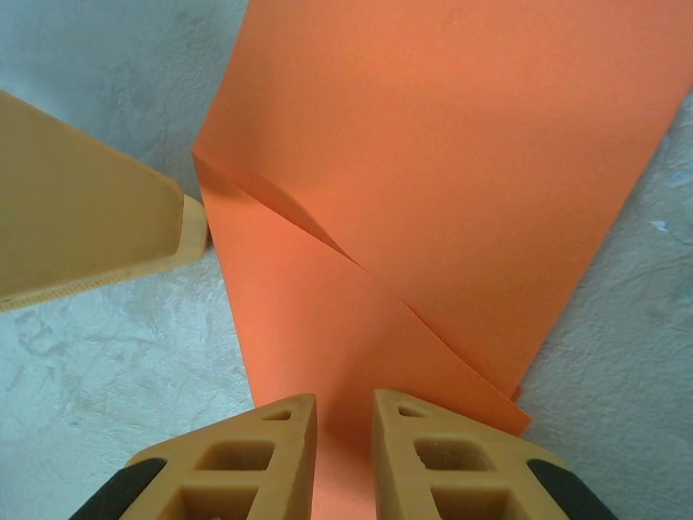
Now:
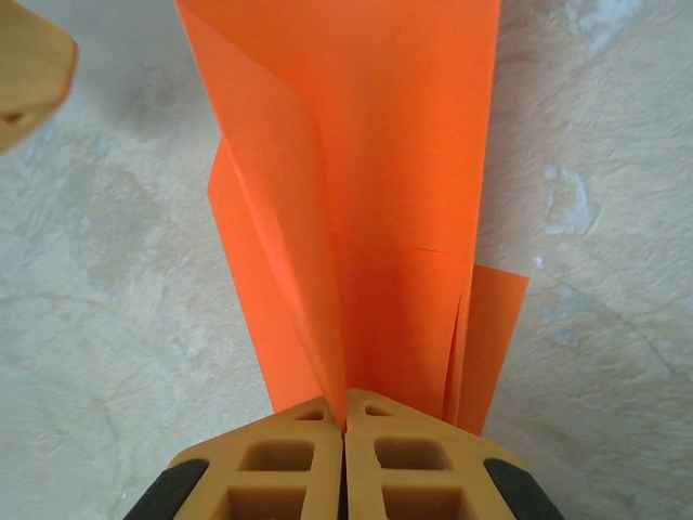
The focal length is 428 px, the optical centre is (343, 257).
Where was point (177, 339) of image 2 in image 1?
[236, 369]
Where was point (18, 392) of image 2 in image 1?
[100, 434]
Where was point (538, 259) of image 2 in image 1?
[659, 222]
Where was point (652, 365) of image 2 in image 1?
out of view
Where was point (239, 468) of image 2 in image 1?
on the gripper
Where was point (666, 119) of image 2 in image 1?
out of view
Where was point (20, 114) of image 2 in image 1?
moved
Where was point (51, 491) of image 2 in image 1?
out of view
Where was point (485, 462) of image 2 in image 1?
on the gripper
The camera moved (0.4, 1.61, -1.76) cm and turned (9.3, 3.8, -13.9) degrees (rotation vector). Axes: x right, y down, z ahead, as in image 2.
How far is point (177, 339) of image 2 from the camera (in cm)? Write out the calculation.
Match in image 1: (236, 369)
Lens distortion: small
With the camera's turn undone = (236, 369) rotated by (-9.3, -3.8, 13.9) degrees = (164, 414)
Disparity in y = 414 - 339 = 75 px
Pixels from centre = 414 - 257 = 157 px
Depth = (focal length * move down - pixels from centre * move ahead) / disparity = (428 * 1.61 - 157 * (-1.76)) / 75 = (689.08 - (-276.32)) / 75 = 965.4 / 75 = 12.9 cm
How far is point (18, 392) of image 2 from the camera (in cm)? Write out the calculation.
Match in image 1: (100, 434)
Lens distortion: small
With the camera's turn undone = (100, 434) rotated by (-9.3, -3.8, 13.9) degrees = (-9, 454)
Disparity in y = 454 - 392 = 62 px
Pixels from centre = 454 - 257 = 197 px
Depth = (focal length * move down - pixels from centre * move ahead) / disparity = (428 * 1.61 - 197 * (-1.76)) / 62 = (689.08 - (-346.72)) / 62 = 1035.8 / 62 = 16.7 cm
